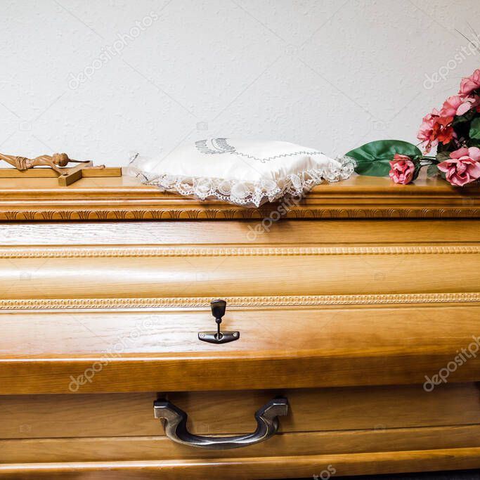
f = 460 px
Question: How much is the width of the casket lock hardware @ 218,333? A rough figure will do. Tell me briefly.
Answer: Close to 67 mm.

Question: how long is the thing, the white lace pillow
A rough figure will do. Tell me briefly.
Answer: About 423 mm.

Question: Identify the one closer to the camera: the white lace pillow or the wooden crucifix. Tell me briefly.
Answer: The white lace pillow sits closer.

